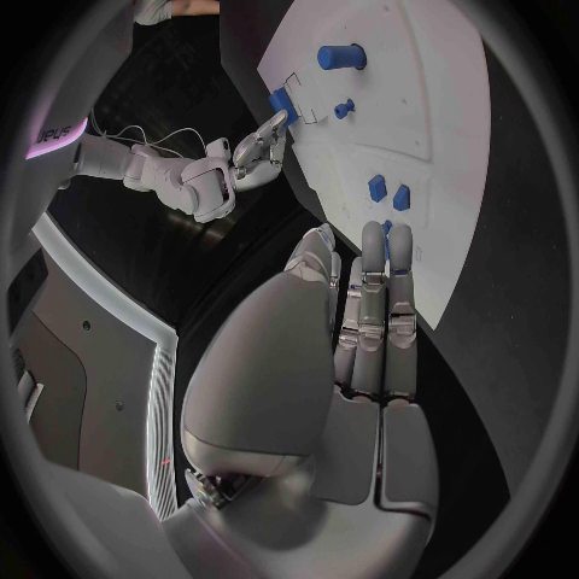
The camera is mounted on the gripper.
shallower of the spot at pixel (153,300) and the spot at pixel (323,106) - the spot at pixel (323,106)
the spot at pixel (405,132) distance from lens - 0.10 m
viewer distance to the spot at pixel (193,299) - 1.66 m
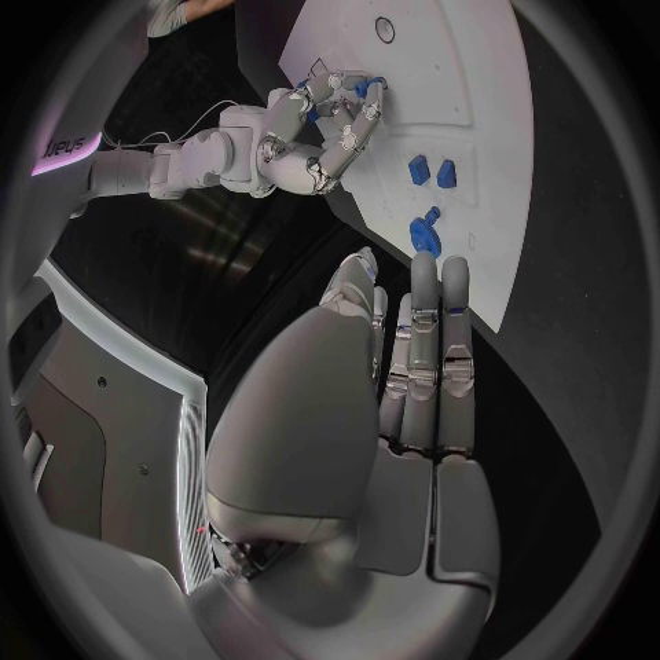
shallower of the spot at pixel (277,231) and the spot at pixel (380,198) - the spot at pixel (380,198)
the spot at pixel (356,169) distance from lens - 0.29 m
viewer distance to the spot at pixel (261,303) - 1.63 m
